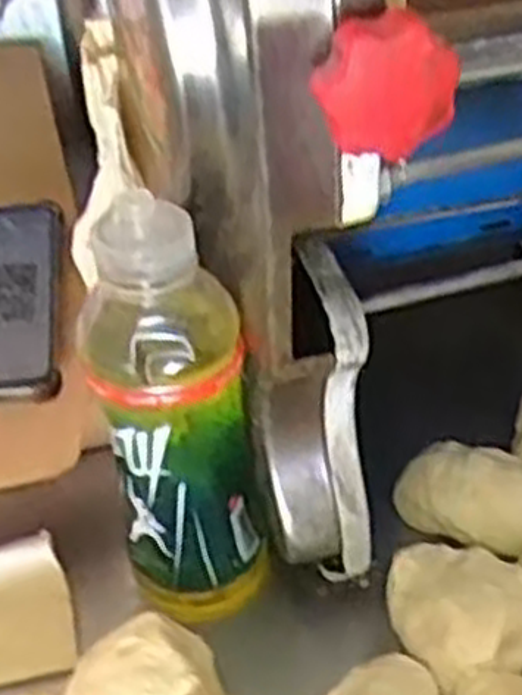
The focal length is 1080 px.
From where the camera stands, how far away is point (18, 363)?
0.57m

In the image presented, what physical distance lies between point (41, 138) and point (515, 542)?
1.409ft

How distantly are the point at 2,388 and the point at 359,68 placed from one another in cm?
30.1

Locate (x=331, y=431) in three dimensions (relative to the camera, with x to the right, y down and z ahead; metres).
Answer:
(0.033, 0.040, 0.507)

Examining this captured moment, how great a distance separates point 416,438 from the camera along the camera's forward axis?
706 mm

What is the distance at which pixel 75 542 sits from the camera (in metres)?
0.62

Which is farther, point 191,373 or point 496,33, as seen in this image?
point 191,373

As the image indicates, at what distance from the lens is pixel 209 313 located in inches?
19.41

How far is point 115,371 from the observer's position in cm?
45.8

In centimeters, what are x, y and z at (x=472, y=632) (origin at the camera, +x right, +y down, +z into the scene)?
(10.0, 13.5, 49.9)

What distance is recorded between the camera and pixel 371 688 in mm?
480

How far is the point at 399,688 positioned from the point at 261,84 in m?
0.28

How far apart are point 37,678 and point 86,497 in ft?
0.37

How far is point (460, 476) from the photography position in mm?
569

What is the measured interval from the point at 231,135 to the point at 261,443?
6.57 inches

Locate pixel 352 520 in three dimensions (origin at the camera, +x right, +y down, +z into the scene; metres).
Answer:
(0.045, 0.086, 0.530)

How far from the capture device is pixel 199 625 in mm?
562

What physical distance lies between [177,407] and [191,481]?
58mm

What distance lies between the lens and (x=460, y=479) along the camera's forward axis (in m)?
0.57
